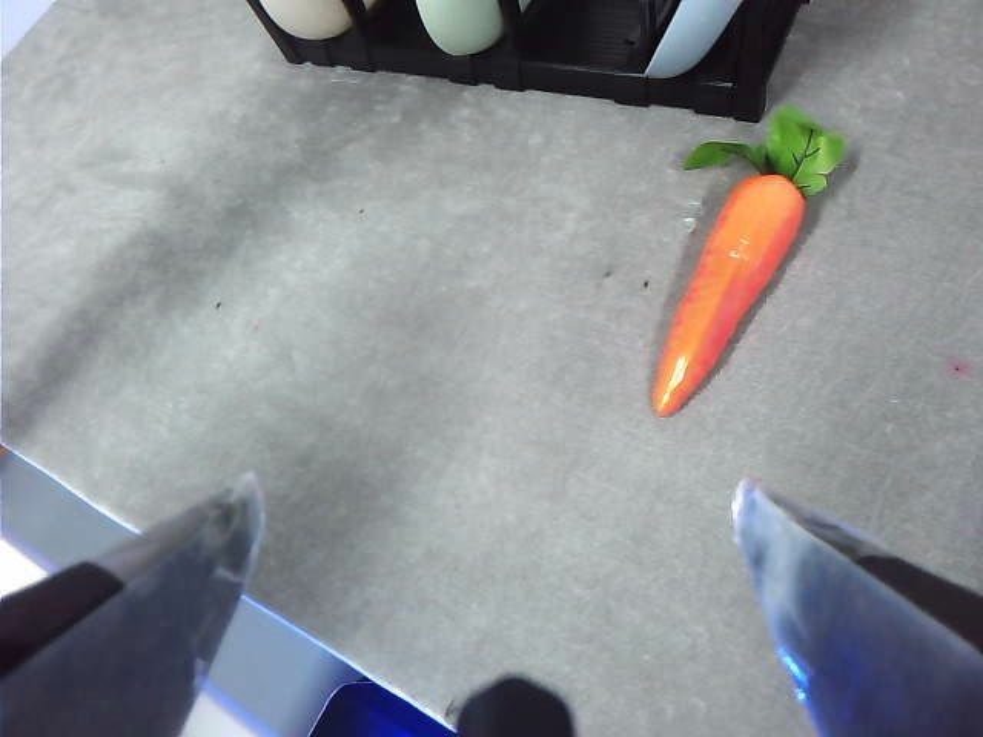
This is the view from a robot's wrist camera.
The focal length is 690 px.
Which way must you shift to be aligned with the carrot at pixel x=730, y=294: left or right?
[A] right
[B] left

A

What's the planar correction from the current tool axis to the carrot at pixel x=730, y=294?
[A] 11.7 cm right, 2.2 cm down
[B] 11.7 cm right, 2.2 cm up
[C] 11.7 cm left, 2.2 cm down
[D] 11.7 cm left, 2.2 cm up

A

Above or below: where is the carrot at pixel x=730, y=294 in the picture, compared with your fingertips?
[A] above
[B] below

A

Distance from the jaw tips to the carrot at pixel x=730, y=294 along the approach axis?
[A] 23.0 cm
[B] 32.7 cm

A

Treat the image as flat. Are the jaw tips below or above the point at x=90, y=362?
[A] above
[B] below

B

